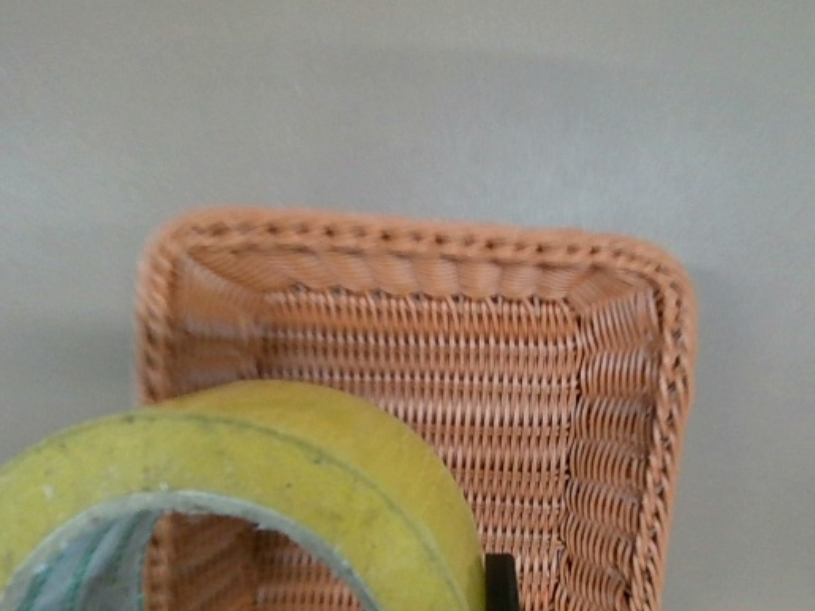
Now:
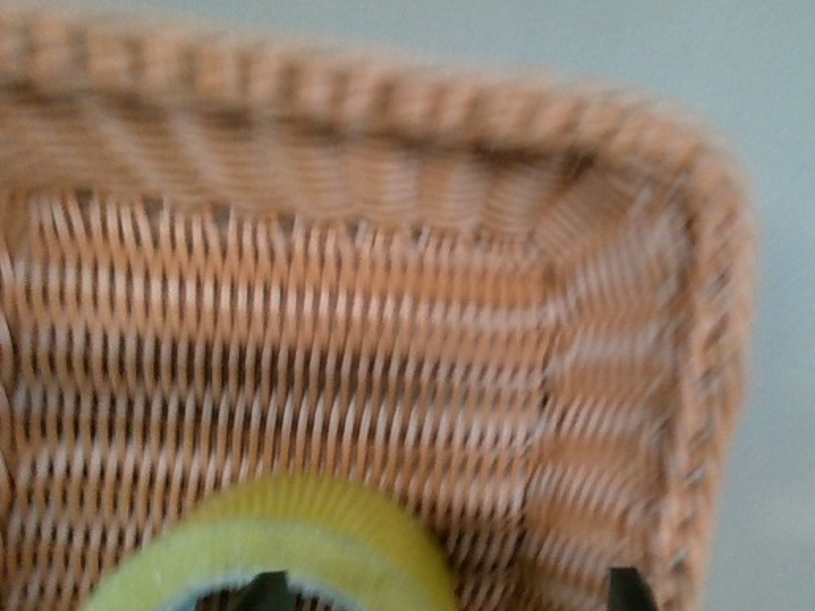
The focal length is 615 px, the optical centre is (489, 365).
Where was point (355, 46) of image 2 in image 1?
[451, 181]
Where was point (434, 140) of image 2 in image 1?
[512, 259]
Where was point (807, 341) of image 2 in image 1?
[748, 348]
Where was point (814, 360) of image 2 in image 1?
[753, 360]
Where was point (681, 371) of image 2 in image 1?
[660, 380]
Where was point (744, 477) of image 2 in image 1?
[708, 436]
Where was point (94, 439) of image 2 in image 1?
hidden
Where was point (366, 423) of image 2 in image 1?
[469, 414]
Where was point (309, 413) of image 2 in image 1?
[434, 410]
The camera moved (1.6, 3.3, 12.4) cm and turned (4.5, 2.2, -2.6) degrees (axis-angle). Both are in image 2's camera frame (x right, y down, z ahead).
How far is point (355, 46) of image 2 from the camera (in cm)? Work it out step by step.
Same point in image 1: (451, 181)
Lens distortion: small
Without the rotation = (451, 181) rotated by (-4.5, -2.2, 2.6) degrees = (435, 230)
Shift in y = 230 - 46 = 184 px
Pixels from centre = 230 - 365 = -135 px
Depth = (focal length · move down - pixels from centre · move ahead) / shift = (615 · 3.3 - (-135) · 12.4) / 184 = (2029.5 - (-1674)) / 184 = 3703.5 / 184 = 20.1 cm
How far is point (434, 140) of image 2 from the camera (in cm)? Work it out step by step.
Same point in image 1: (512, 259)
Lens distortion: small
Without the rotation = (512, 259) rotated by (-4.5, -2.2, 2.6) degrees = (492, 309)
Shift in y = 309 - 140 = 169 px
Pixels from centre = 309 - 365 = -56 px
Depth = (focal length · move down - pixels from centre · move ahead) / shift = (615 · 3.3 - (-56) · 12.4) / 169 = (2029.5 - (-694.4)) / 169 = 2723.9 / 169 = 16.1 cm
